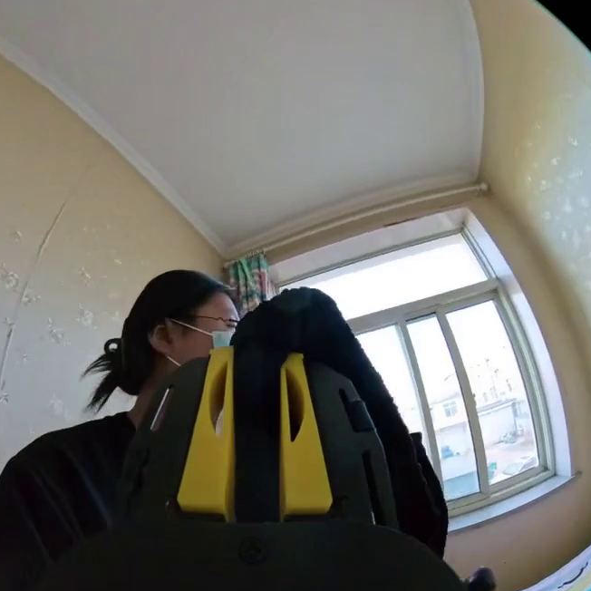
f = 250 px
Pixel column 268, row 558 vs pixel column 381, row 361, which is nearer the lens?
=> Pixel column 268, row 558.
How far is pixel column 320, row 477 located from pixel column 346, row 305 in centimetres?
=> 228.6 centimeters.
How far does pixel column 162, row 489 lie from the point of view of this shot in centimetres?
=> 4.6 centimeters.
Which is at a greater distance from the camera, pixel column 266, row 567 or pixel column 320, row 477?
=> Pixel column 320, row 477.
From where this photo was taken, how far away is pixel column 166, row 436 in centimetres?
=> 6.2 centimeters.
How far into the scene is pixel column 346, row 305, counting from the camera in centimetres?
=> 229.7 centimeters.
